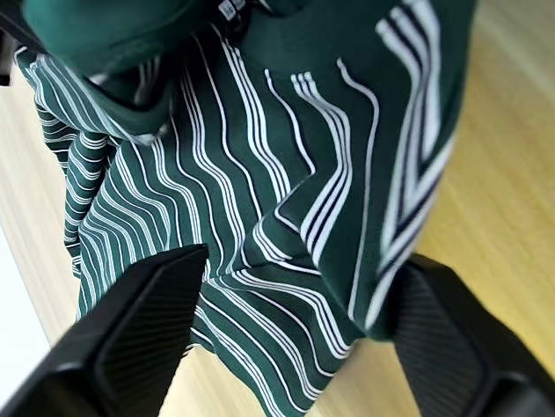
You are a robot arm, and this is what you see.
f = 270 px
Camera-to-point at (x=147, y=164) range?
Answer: Around 0.179 m.
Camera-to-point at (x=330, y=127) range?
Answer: Around 0.103 m.
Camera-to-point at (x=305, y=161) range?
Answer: Around 0.110 m.
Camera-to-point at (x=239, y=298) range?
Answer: Around 0.145 m.
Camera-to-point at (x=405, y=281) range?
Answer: Around 0.072 m.
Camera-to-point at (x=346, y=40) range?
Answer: Around 0.092 m.
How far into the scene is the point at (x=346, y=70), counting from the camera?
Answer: Maybe 0.094 m.
